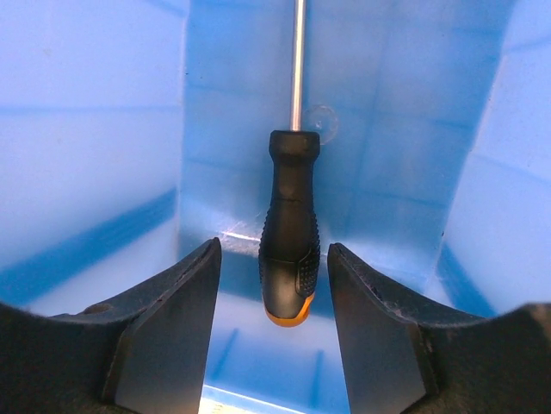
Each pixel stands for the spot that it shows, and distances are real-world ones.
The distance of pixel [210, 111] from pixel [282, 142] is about 4.4 cm.
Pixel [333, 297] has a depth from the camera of 13.4 cm.
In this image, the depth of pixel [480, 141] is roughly 13.5 cm.
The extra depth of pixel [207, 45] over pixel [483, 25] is 2.2 cm.
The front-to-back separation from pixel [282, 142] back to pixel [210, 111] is 2.3 cm.
